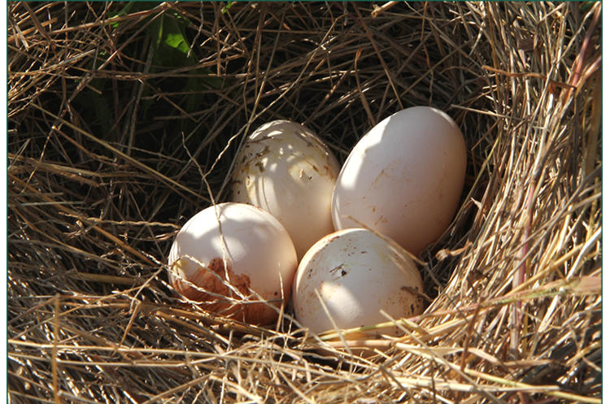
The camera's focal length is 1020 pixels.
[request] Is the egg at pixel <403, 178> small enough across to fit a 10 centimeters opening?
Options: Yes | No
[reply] Yes
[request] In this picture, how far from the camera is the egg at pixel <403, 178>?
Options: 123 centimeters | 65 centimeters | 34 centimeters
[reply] 34 centimeters
